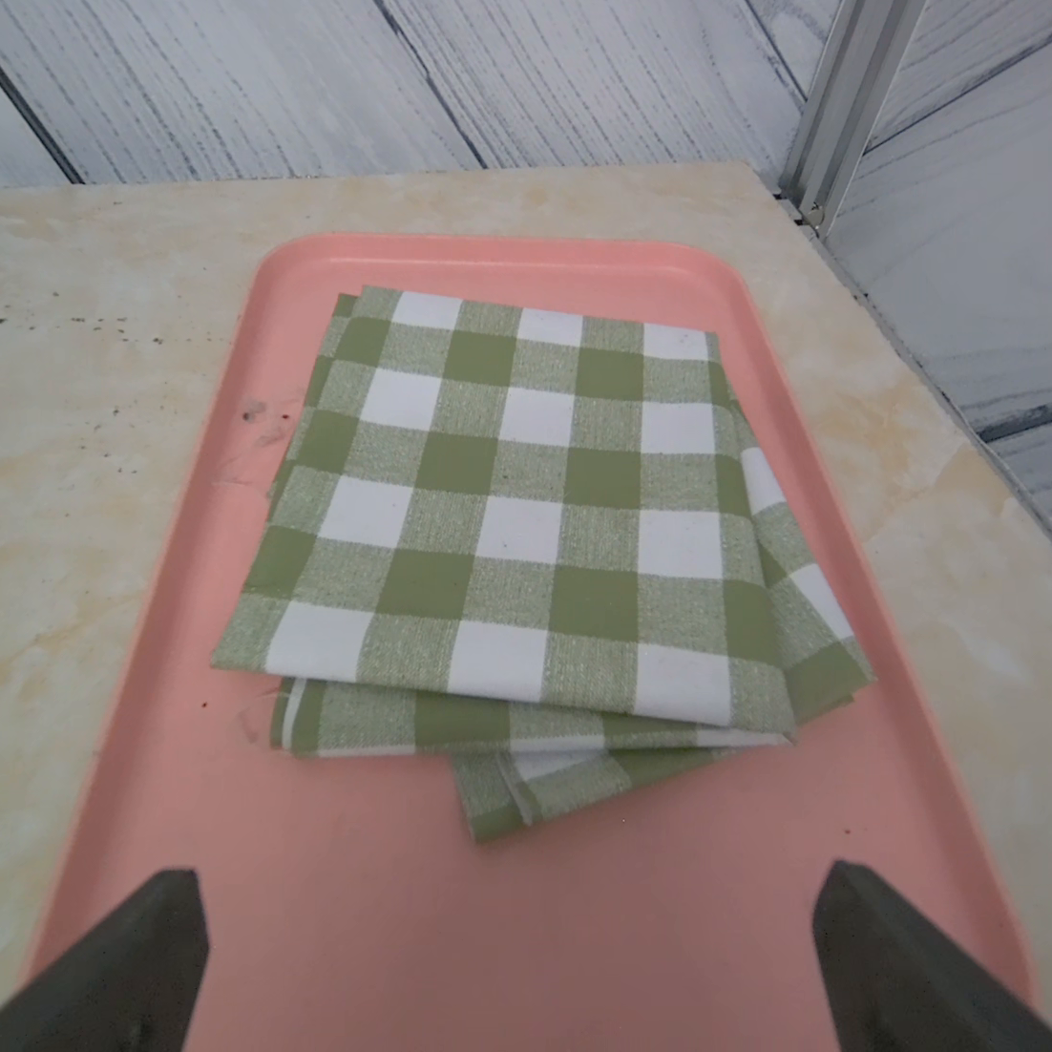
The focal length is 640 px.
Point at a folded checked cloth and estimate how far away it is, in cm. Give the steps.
Position in the image: (536, 501)
Endpoints: (226, 630), (762, 453)
Size in the image = √((762 - 226)² + (630 - 453)²) = 564 px
Actual size ≈ 17.3 cm
Distance from the camera = focal length · actual size / size in the image = 640 · 17.3 / 564 = 19.6 cm
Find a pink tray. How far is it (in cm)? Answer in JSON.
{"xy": [169, 702], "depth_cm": 17.6}
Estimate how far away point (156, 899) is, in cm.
8.4
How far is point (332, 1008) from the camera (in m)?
0.14
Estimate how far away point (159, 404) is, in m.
0.24
